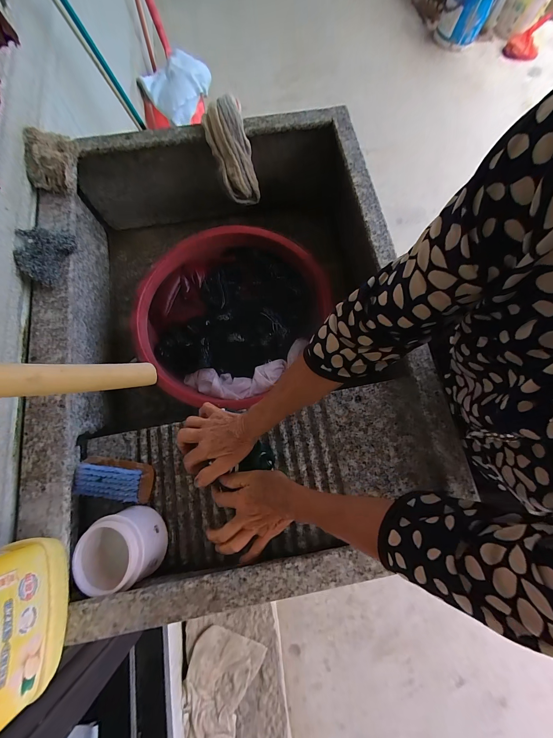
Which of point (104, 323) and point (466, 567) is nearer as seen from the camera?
point (466, 567)

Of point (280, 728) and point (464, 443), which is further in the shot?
point (280, 728)

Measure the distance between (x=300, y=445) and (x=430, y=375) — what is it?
219 mm

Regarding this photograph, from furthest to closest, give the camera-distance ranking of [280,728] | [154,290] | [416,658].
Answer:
[416,658] → [280,728] → [154,290]

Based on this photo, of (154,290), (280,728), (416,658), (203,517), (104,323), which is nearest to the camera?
(203,517)

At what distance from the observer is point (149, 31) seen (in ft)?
4.078

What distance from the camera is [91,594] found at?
1.184 feet

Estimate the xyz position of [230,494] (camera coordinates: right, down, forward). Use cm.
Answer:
(-6.4, 17.2, 39.5)

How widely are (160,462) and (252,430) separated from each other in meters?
0.193

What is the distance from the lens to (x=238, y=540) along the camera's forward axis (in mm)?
377

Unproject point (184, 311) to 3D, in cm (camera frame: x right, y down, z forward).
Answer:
(-18.0, -11.3, 56.5)

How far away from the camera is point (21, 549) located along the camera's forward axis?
302mm

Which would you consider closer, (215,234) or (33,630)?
(33,630)

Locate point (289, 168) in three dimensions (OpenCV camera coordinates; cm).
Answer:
(2.9, -45.4, 65.3)

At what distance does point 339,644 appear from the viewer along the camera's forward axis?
0.948 meters

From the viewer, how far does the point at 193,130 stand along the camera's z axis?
537mm

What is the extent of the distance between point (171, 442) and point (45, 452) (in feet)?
0.537

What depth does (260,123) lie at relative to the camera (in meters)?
0.553

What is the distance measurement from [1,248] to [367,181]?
0.589 m

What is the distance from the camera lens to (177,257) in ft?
1.894

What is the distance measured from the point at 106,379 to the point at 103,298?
1.617 ft

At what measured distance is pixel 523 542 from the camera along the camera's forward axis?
209mm

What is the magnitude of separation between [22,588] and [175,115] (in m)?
1.649
